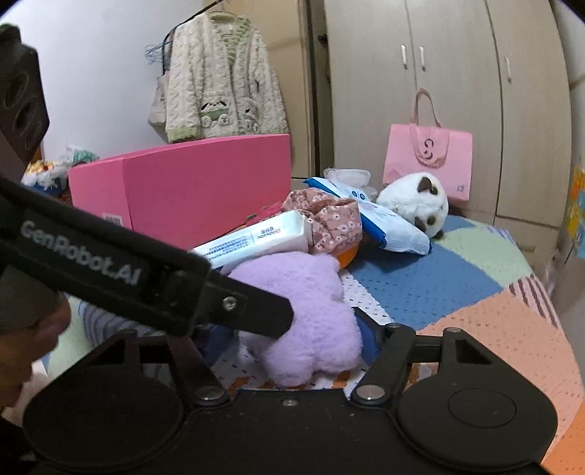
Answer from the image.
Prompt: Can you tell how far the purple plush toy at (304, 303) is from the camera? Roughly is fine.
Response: approximately 0.13 m

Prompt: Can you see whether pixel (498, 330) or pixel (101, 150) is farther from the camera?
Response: pixel (101, 150)

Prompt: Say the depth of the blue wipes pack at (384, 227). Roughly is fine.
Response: approximately 0.21 m

